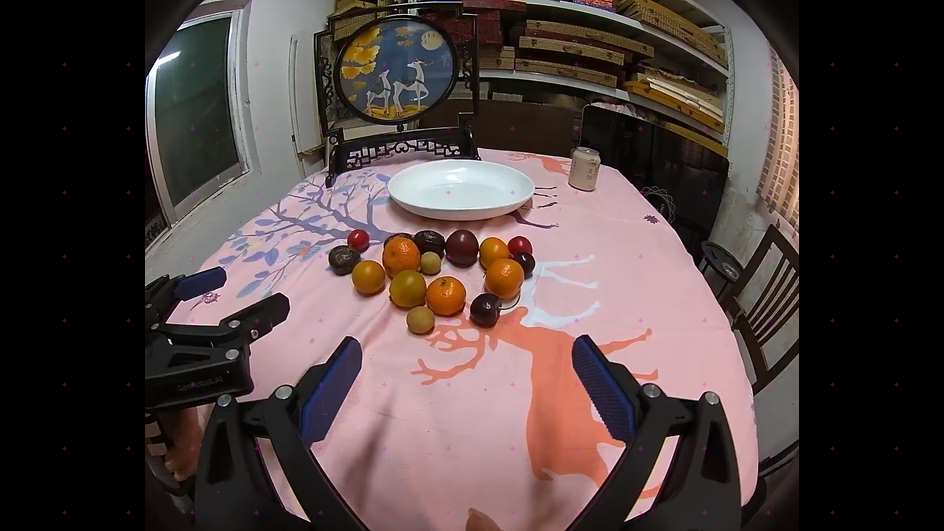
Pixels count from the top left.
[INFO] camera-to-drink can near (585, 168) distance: 0.469 m
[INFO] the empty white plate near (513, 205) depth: 0.351 m
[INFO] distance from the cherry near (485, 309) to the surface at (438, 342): 0.052 m
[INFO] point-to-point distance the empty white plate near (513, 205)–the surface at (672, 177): 1.307 m
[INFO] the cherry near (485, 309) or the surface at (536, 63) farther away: the surface at (536, 63)
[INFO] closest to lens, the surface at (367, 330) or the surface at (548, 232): the surface at (367, 330)
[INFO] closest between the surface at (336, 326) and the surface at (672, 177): the surface at (336, 326)
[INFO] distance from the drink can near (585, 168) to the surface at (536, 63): 0.911 m
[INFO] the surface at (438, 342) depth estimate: 0.217 m
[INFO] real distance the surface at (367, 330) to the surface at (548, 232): 0.279 m
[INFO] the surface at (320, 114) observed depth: 0.463 m
